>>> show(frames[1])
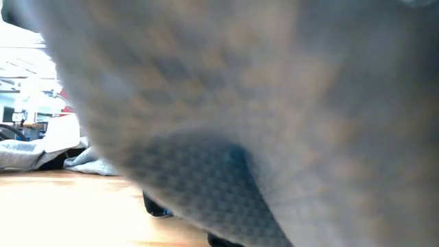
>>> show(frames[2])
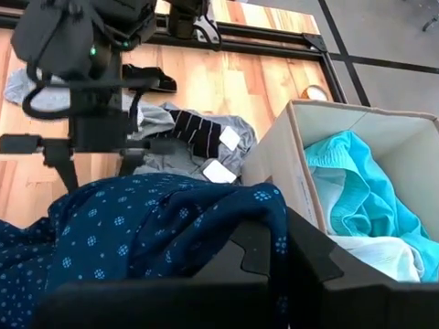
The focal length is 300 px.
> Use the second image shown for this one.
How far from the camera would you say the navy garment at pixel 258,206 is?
0.090 m
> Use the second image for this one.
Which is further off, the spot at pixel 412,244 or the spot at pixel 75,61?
the spot at pixel 412,244
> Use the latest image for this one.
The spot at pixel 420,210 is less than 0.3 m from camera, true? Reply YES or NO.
NO
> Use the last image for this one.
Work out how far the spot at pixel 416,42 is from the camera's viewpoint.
2.359 m
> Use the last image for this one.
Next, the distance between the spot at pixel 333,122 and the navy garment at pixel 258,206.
0.394 m
